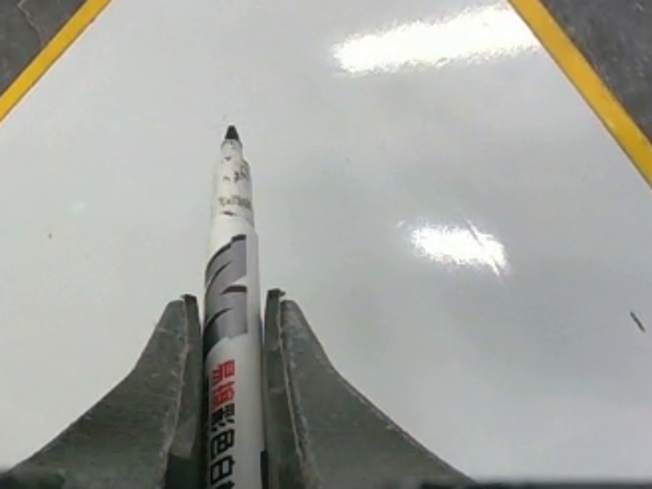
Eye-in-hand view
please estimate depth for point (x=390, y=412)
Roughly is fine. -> 23 cm from the camera.
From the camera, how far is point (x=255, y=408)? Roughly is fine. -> Around 11 cm.
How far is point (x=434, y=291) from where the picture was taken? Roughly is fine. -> 23 cm or so.
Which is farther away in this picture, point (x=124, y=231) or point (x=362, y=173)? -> Probably point (x=124, y=231).
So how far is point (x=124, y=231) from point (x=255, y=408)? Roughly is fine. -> Roughly 17 cm in a straight line.
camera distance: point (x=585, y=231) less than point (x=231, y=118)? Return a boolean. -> True
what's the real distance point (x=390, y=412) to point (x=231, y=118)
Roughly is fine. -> approx 10 cm
